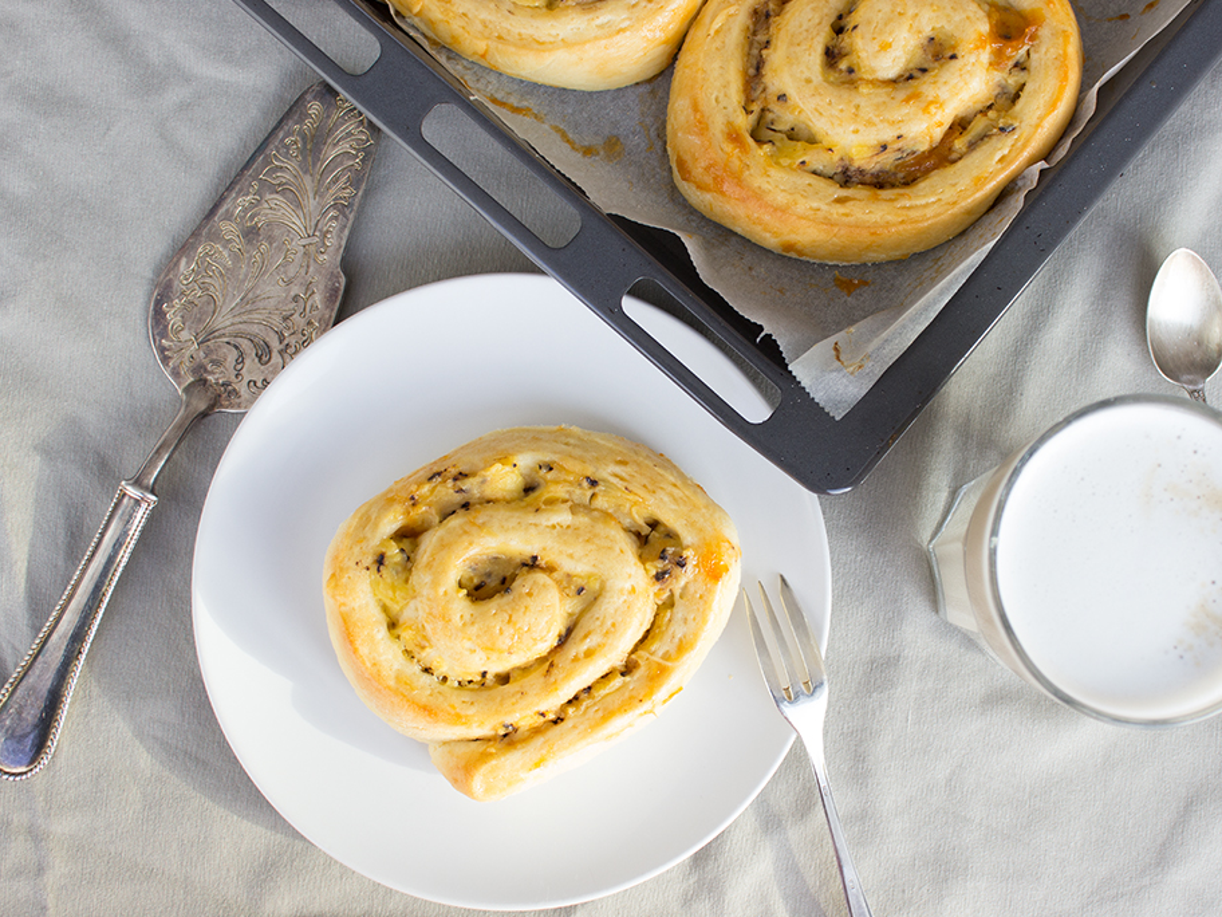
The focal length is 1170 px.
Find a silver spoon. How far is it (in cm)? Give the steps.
Pixel: (1186, 322)
Edge pixels: (1182, 248), (1194, 398)
Size in the image = sqrt((1194 - 1182)**2 + (398 - 248)**2) = 150 px
Physical size ~ 5.0 cm
Distance from the camera = focal length * physical size / size in the image = 1170 * 5.0 / 150 = 39.0 cm
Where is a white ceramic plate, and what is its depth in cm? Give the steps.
Pixel: (390, 435)
Edge pixels: (395, 296), (563, 902)
Size in the image = sqrt((563 - 395)**2 + (902 - 296)**2) = 629 px
Physical size ~ 19.7 cm
Distance from the camera = focal length * physical size / size in the image = 1170 * 19.7 / 629 = 36.6 cm
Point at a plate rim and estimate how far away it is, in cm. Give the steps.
Pixel: (641, 362)
Edge pixels: (425, 287), (562, 906)
Size in the image = sqrt((562 - 425)**2 + (906 - 287)**2) = 634 px
Physical size ~ 19.4 cm
Distance from the camera = focal length * physical size / size in the image = 1170 * 19.4 / 634 = 35.8 cm
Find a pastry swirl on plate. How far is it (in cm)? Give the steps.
Pixel: (528, 599)
Edge pixels: (342, 666), (732, 526)
Size in the image = sqrt((732 - 342)**2 + (666 - 526)**2) = 414 px
Physical size ~ 12.0 cm
Distance from the camera = focal length * physical size / size in the image = 1170 * 12.0 / 414 = 33.9 cm
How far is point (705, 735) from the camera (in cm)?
36.7
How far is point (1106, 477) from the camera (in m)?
0.320
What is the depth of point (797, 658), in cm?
36.2
